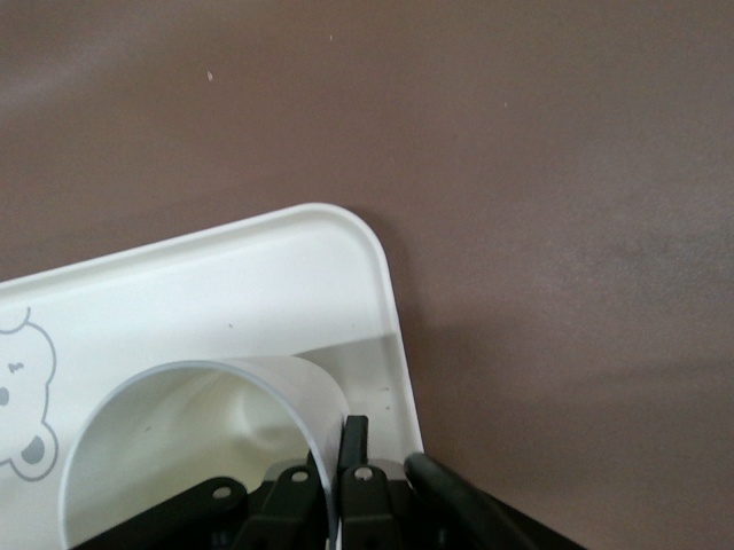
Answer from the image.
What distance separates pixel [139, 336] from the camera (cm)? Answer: Looks like 21.8 centimetres.
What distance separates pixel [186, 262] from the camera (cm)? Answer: Looks like 21.2 centimetres.
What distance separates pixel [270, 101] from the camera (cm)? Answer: Looks like 21.2 centimetres.
